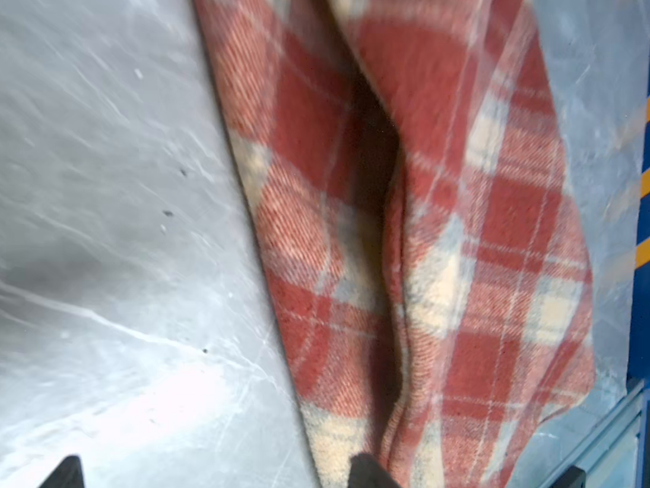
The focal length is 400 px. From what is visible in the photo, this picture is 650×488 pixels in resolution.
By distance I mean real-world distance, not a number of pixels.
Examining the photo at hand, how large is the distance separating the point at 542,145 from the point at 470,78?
0.16 meters

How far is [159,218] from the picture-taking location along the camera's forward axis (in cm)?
14.0

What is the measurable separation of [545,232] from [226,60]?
0.775 ft

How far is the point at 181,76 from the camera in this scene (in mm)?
143

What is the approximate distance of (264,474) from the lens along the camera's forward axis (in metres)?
0.19

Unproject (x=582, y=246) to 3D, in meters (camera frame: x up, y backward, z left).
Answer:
(-0.002, -0.320, -0.163)

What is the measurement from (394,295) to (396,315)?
0.034 feet

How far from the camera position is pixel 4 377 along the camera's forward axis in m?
0.10

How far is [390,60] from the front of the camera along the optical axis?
0.473 feet

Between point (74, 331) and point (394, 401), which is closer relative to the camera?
point (74, 331)

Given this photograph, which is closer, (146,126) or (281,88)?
(146,126)

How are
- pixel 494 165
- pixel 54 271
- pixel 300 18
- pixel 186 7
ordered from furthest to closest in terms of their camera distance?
1. pixel 494 165
2. pixel 300 18
3. pixel 186 7
4. pixel 54 271

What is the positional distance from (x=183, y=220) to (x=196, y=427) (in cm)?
8.1

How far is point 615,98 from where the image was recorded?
1.533 ft

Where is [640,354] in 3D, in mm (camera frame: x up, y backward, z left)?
(-133, -633, -384)

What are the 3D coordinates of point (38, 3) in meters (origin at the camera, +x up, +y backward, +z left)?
(0.070, -0.106, 0.087)

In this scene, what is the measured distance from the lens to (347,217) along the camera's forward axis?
0.20 meters

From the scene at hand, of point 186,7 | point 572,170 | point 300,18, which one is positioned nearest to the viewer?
point 186,7

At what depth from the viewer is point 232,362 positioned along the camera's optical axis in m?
0.17

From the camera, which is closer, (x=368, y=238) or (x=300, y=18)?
(x=300, y=18)

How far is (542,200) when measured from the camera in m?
0.29

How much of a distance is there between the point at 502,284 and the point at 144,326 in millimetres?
230
